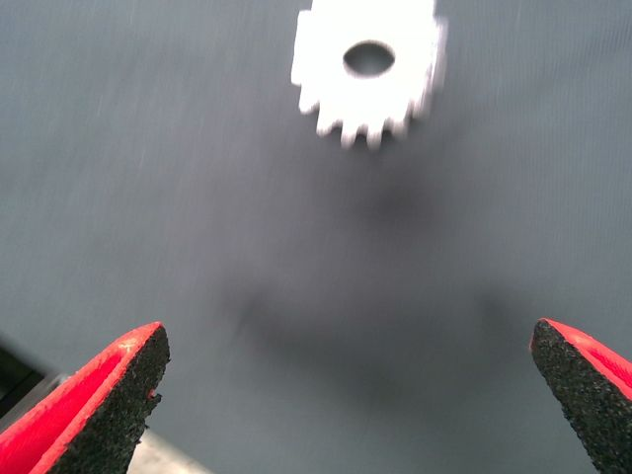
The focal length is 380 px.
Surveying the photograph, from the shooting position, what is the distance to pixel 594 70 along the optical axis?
4.70 inches

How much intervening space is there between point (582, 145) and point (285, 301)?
0.400 ft

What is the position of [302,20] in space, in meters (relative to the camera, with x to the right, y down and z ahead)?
(-0.005, -0.072, 0.121)

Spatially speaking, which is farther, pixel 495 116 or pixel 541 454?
pixel 541 454

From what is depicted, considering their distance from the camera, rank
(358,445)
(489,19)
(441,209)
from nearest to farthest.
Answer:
(489,19)
(441,209)
(358,445)

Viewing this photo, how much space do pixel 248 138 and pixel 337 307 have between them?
0.07 m

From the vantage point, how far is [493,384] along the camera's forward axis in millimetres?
165

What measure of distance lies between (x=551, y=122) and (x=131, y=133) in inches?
5.77

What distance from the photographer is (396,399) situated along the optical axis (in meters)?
0.17

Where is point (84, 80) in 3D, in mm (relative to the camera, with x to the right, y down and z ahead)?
(-83, -58, 133)

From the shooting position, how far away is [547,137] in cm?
12.7

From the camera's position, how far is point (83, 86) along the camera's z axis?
5.28 inches

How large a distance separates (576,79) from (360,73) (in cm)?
6.9

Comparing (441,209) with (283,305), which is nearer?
(441,209)

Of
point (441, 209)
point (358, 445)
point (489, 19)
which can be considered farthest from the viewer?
point (358, 445)

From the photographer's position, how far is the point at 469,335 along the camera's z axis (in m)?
0.16

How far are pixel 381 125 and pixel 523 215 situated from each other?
68 mm

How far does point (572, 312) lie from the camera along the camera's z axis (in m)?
0.15

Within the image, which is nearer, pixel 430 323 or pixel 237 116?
pixel 237 116

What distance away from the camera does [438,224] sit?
141 mm

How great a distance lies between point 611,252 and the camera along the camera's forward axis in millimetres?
140

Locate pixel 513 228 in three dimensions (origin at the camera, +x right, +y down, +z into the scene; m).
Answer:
(0.072, -0.006, 0.140)

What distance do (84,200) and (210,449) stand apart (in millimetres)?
135
